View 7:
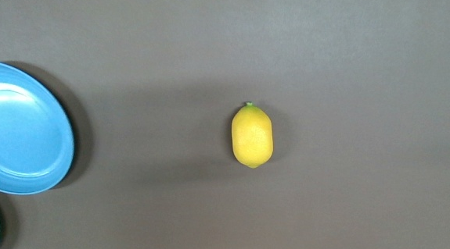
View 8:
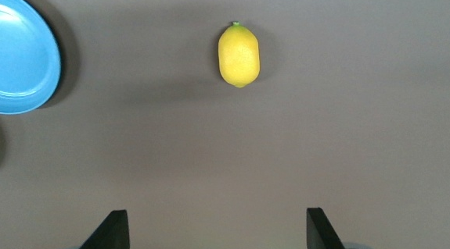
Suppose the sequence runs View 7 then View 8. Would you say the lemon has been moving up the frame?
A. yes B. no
A
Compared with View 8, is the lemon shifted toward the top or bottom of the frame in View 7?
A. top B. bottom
B
